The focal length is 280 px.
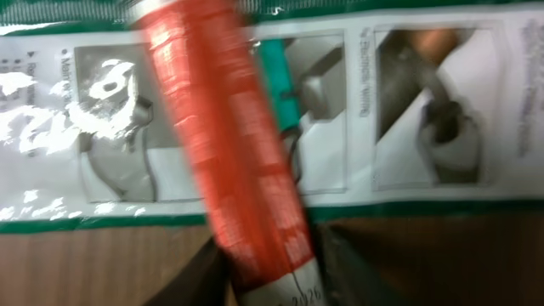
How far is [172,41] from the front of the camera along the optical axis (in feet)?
0.26

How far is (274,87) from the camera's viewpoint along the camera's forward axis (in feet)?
0.28

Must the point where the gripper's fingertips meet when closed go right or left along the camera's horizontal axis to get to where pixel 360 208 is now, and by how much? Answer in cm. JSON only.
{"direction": "right", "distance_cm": 3.0}

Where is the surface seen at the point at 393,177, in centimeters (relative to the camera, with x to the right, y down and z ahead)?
(4.0, 0.8, 8.8)

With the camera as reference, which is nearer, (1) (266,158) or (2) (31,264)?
(1) (266,158)

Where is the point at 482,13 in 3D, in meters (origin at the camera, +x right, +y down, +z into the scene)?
(0.064, -0.042, 0.083)

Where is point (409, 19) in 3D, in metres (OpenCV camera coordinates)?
(0.042, -0.040, 0.083)

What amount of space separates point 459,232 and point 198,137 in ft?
0.31

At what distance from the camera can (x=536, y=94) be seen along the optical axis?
0.273 feet

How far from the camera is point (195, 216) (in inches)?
3.51

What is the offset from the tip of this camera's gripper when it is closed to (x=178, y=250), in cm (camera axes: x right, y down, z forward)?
(-3.2, 0.0, 0.3)

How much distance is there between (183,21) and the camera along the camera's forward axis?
3.09 inches

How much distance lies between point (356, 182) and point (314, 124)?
0.90 inches

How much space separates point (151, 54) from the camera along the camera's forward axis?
0.09 meters

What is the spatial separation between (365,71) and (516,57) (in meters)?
0.05

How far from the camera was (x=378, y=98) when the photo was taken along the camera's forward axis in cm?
8.4

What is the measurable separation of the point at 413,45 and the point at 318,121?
0.04 meters

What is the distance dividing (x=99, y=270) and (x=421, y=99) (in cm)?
12.4

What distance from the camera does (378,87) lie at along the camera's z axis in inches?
3.30

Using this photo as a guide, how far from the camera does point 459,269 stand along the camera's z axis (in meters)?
0.10

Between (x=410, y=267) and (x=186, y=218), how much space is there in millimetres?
79

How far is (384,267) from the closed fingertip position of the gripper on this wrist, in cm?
4.1
